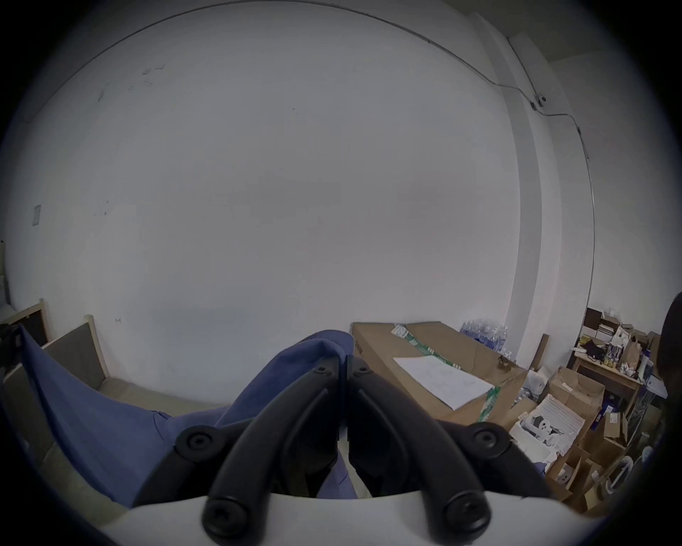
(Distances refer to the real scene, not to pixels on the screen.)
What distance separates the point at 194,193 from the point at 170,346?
738 mm

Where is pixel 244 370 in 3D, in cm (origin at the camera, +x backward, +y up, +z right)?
(-86.4, -48.3, -48.1)

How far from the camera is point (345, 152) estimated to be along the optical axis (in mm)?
833

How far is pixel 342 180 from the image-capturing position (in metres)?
0.856

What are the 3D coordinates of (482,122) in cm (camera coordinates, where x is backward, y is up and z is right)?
(-94.2, 108.4, 101.9)

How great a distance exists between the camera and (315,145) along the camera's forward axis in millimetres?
796

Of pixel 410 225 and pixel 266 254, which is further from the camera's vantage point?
pixel 410 225

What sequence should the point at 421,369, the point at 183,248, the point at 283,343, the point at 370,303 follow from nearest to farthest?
the point at 421,369 < the point at 183,248 < the point at 283,343 < the point at 370,303

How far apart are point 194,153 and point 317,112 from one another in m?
0.599

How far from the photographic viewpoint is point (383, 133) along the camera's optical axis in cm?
84.6

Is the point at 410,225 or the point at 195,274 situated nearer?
the point at 195,274

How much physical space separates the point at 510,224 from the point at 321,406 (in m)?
1.793

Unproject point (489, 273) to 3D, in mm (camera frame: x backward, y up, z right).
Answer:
(-1223, 1, 1088)

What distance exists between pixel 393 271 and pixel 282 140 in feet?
2.693

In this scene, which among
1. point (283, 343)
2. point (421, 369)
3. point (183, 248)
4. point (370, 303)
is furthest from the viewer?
point (370, 303)

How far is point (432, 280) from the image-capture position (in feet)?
3.549

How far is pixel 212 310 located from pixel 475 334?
145.5 cm

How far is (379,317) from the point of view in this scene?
3.371ft

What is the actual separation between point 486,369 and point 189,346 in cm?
127.6

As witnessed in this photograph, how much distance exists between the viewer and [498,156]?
103.0cm

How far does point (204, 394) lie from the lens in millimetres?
797

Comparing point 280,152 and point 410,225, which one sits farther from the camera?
point 410,225

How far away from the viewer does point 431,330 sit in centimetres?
90.0
